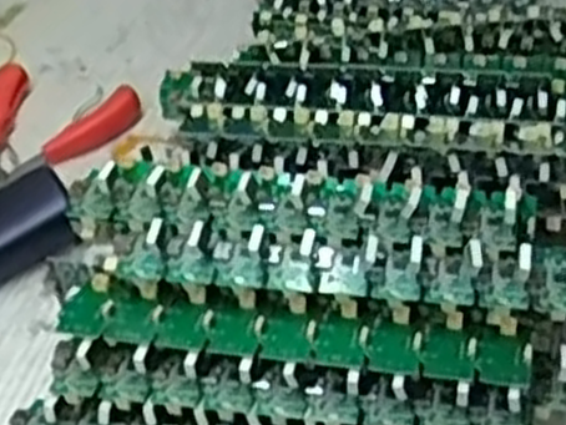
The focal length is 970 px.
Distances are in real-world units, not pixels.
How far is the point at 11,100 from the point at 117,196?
199 millimetres

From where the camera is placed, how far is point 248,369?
0.399m

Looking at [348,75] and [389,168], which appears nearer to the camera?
[389,168]

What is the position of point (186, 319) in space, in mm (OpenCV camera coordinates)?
(-40, 44, 419)

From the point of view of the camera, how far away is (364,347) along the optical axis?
1.305 ft

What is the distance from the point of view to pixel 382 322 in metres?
0.404

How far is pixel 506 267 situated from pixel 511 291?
11 mm

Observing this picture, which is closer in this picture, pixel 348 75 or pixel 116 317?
pixel 116 317

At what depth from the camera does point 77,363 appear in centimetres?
42.1

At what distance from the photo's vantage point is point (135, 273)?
1.403 ft

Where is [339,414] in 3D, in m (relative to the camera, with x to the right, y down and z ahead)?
(0.023, 0.080, 0.397)

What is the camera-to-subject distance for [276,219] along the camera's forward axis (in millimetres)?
419

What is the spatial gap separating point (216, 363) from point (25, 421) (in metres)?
0.083

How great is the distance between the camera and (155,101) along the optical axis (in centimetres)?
60.6

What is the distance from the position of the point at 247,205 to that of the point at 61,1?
357 mm

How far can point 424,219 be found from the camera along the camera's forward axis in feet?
1.324

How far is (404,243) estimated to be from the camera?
402 millimetres

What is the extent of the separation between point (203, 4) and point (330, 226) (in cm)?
32.7

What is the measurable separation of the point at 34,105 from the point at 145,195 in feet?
0.721

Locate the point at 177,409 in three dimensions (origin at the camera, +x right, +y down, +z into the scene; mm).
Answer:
(-42, 79, 410)
